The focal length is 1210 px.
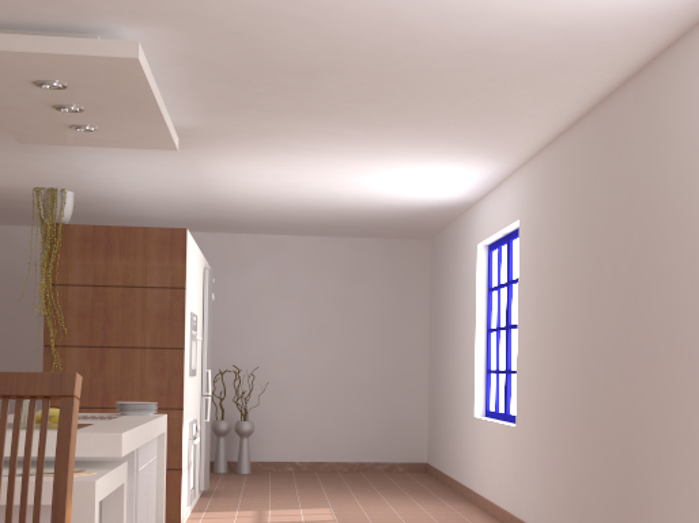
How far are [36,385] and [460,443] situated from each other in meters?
8.11

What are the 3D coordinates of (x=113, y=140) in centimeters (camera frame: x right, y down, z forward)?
(-133, -68, 707)

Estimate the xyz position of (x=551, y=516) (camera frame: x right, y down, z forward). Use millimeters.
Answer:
(1200, 1521, 7031)

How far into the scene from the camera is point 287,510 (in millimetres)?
9160

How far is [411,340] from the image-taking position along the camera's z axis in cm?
1292

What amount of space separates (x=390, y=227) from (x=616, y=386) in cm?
635

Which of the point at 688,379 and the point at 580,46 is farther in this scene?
the point at 580,46

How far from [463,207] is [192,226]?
3222 millimetres

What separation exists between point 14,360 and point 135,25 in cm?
811

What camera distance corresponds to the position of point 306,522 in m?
8.43

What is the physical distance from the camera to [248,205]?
10.7 m

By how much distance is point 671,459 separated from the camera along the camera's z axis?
493cm

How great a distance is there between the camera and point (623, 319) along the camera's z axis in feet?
18.7

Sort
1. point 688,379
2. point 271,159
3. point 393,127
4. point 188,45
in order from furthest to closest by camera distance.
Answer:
point 271,159 > point 393,127 > point 188,45 > point 688,379

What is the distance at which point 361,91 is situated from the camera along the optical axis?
6250 millimetres

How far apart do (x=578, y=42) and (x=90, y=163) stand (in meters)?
4.53

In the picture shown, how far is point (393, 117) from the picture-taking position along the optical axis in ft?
22.4

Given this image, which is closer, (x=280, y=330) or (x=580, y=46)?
(x=580, y=46)

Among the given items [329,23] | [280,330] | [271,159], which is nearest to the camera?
[329,23]

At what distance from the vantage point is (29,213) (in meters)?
11.7

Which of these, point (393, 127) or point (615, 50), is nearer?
point (615, 50)

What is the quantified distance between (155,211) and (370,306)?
2747 millimetres

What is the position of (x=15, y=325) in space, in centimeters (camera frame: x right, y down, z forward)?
(-340, 67, 1268)
